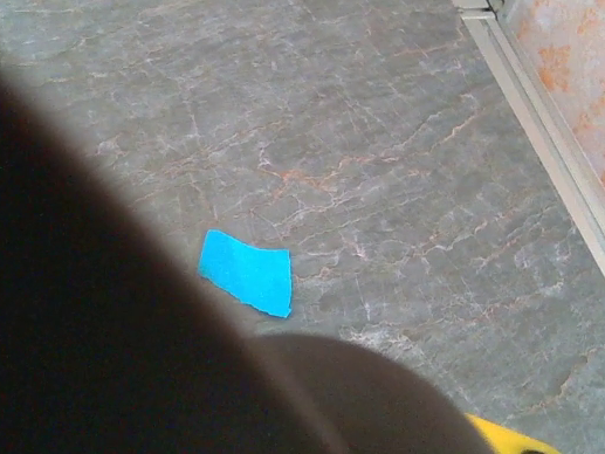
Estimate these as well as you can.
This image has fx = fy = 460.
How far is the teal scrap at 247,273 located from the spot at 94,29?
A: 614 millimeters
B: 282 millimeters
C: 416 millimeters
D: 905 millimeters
B
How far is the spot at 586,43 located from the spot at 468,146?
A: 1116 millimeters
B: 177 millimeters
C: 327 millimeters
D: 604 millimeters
B
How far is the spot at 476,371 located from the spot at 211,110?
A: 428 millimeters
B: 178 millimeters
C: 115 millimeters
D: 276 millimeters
D
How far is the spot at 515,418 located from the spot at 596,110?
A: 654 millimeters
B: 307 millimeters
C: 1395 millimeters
B
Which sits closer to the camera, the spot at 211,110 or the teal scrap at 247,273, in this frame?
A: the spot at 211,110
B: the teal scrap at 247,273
B
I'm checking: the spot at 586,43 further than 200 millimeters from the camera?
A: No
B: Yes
B
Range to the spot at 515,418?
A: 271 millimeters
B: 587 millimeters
A
